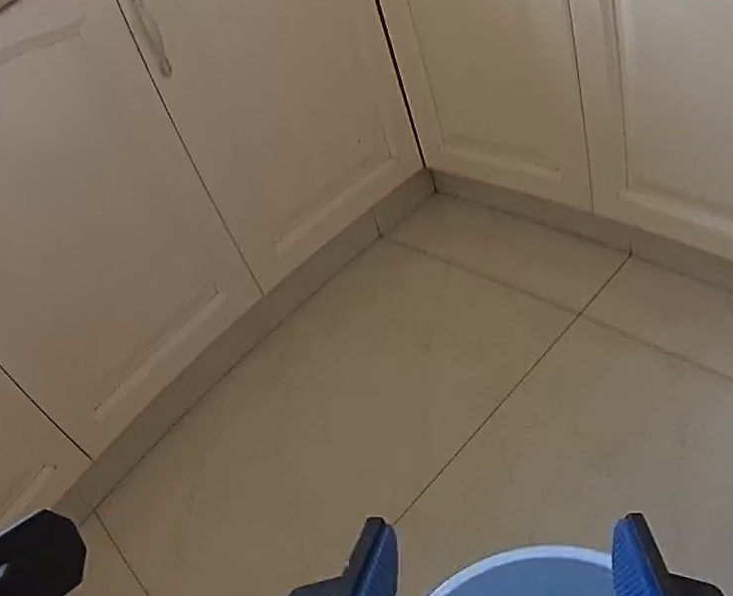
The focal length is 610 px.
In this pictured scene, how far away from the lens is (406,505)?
80.2 cm

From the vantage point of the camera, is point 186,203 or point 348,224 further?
point 348,224

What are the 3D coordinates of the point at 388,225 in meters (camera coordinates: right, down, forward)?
(0.043, -0.150, 1.272)

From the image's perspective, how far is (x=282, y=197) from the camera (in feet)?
3.54

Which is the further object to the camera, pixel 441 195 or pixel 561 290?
pixel 441 195

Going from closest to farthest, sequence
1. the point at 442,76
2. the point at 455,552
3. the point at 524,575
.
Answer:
the point at 524,575 < the point at 455,552 < the point at 442,76

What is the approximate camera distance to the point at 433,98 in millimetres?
1115

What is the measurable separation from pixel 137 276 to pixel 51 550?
883mm

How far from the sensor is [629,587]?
0.300 feet

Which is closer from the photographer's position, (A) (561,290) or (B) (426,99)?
(A) (561,290)

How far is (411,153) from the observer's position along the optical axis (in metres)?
1.24

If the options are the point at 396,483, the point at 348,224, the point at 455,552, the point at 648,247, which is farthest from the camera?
the point at 348,224

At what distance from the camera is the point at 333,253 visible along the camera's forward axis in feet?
3.92

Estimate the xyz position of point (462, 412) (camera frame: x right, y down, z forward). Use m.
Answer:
(0.141, 0.168, 0.884)

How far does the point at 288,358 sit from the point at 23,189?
1.819 ft

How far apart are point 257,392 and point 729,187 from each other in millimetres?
829

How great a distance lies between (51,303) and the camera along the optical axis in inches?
33.53

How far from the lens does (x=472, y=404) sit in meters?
0.89

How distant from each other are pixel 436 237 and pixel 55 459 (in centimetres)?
82.2

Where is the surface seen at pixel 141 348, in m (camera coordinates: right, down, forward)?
(-0.380, 0.074, 0.981)

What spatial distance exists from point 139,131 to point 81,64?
146 millimetres

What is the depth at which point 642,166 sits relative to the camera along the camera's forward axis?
84.7 cm

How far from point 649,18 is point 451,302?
1.898ft
